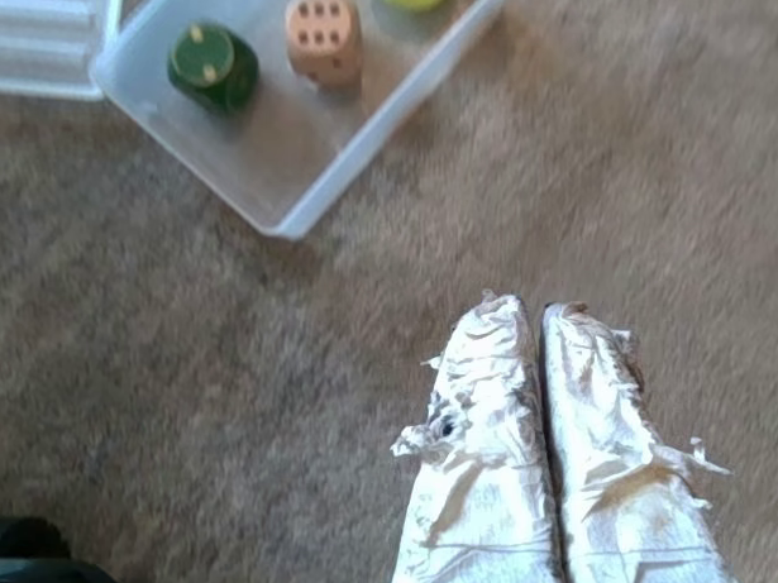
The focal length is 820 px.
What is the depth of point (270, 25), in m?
0.65
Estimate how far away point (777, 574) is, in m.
0.62
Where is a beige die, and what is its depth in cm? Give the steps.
Pixel: (323, 37)
Edges: (288, 45), (362, 37)
Size in pixels = sqrt((362 - 288)^2 + (45 - 37)^2) = 74 px
Physical size: about 5.4 cm
Distance = focal length * physical size / size in pixels = 820 * 5.4 / 74 = 59.8 cm
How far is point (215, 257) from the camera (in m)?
0.64
